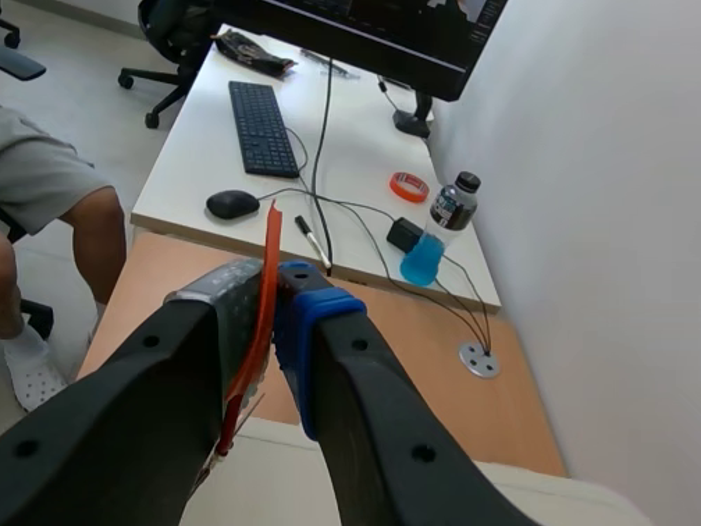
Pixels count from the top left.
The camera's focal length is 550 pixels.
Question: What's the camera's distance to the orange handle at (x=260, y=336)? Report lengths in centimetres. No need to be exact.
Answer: About 12 centimetres from the camera.

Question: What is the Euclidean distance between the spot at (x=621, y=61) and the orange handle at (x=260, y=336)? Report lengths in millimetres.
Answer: ~990 millimetres

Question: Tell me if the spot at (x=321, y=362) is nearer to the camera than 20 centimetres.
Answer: Yes.

